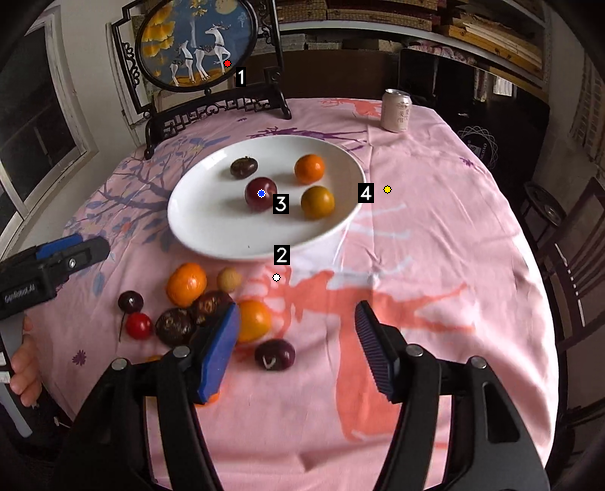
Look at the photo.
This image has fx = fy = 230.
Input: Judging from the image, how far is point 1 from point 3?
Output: 44.6 centimetres
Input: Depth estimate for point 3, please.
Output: 25.9 centimetres
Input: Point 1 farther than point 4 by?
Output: 12.1 centimetres
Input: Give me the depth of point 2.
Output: 22.9 centimetres
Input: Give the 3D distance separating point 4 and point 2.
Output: 19.5 centimetres
